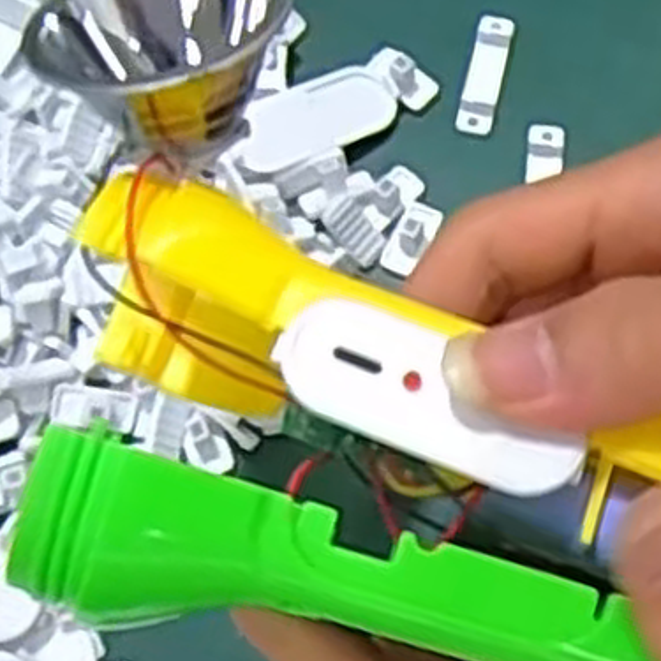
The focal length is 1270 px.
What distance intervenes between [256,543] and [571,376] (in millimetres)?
52

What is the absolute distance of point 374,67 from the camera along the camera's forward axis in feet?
1.128

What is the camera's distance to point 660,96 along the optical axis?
34.3 cm

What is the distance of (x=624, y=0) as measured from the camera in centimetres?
35.3

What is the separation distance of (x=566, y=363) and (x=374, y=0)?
0.194 m

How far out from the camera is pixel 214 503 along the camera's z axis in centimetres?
18.6

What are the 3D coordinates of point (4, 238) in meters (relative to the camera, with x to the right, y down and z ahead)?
(-0.080, -0.023, 0.321)

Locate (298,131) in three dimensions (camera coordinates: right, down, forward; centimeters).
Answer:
(-0.8, -5.2, 33.4)

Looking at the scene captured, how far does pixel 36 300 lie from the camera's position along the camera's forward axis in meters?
0.318

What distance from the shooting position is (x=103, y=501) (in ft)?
0.609

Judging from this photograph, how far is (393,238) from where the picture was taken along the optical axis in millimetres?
330

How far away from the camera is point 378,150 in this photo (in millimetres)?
339

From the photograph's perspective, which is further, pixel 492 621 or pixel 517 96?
pixel 517 96

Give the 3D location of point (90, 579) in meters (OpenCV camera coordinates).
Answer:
(-0.034, 0.036, 0.189)

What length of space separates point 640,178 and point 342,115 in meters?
0.129

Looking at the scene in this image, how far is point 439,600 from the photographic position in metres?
0.188

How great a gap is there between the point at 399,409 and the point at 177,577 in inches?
1.60

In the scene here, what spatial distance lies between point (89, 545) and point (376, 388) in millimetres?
48
